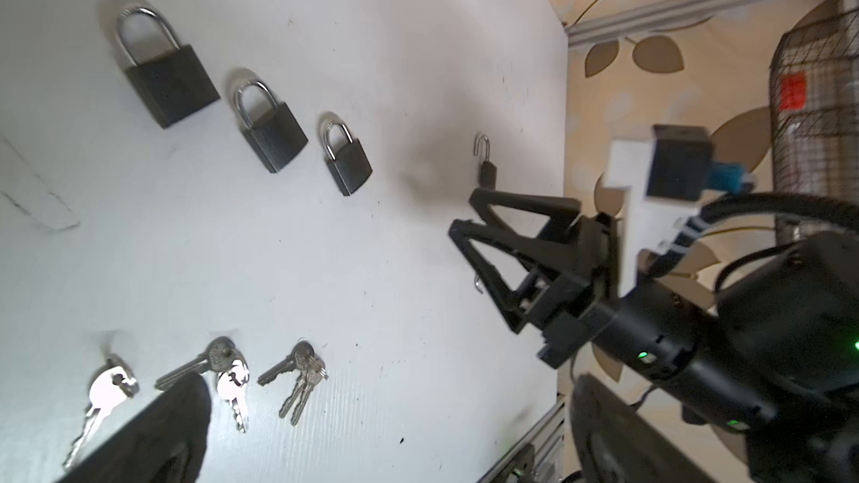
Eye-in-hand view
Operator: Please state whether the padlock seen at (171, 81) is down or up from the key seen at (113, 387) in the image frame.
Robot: Up
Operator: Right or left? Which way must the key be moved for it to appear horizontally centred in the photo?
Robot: Right
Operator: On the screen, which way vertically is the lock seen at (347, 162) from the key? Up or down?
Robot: Up
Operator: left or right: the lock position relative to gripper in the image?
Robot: Left
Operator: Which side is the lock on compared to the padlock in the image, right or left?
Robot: Right
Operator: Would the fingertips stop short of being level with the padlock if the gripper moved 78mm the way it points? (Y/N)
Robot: Y
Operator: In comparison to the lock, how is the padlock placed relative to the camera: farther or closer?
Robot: Closer
